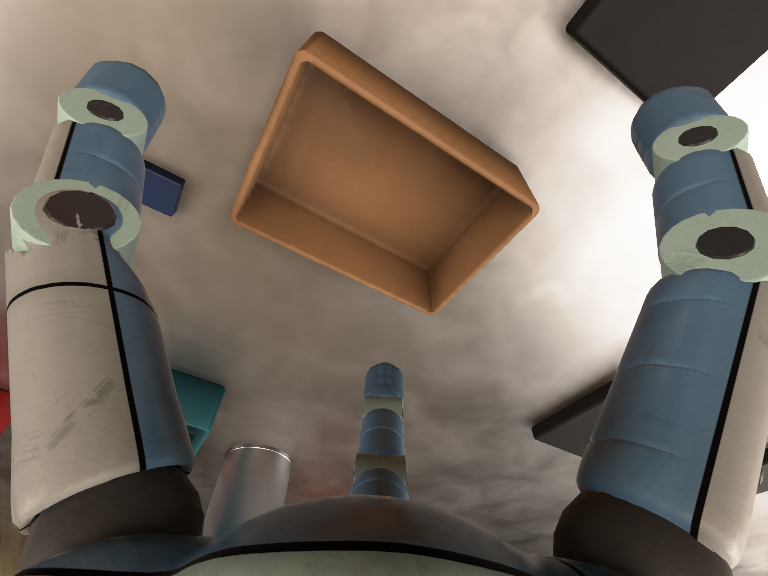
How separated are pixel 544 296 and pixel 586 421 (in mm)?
127

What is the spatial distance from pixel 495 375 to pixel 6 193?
0.29m

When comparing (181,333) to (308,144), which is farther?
(181,333)

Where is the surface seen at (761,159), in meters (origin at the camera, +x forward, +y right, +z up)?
(0.169, 0.162, 0.055)

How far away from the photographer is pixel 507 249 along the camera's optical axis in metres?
0.20

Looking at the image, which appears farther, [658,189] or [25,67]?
[25,67]

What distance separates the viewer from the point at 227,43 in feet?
0.47

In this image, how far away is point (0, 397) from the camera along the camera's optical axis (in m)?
0.29

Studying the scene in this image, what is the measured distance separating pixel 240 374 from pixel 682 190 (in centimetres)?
26.8

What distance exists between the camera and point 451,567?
0.03m

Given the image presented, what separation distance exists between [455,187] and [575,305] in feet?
0.36

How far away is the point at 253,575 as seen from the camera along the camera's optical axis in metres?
0.03

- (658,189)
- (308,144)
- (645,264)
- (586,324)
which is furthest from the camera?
(586,324)

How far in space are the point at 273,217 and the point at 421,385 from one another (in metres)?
0.17

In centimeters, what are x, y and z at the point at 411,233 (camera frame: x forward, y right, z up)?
(19.3, 1.4, 2.7)

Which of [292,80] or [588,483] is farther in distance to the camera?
[292,80]

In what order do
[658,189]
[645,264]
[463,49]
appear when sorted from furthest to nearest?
[645,264]
[463,49]
[658,189]

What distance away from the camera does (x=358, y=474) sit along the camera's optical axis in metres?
0.13

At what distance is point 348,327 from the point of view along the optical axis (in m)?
0.24

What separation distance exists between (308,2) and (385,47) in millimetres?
30

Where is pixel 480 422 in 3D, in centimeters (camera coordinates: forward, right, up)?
(31.4, 7.7, -10.7)

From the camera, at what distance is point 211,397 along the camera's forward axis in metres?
0.28

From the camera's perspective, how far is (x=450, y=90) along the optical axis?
0.502ft
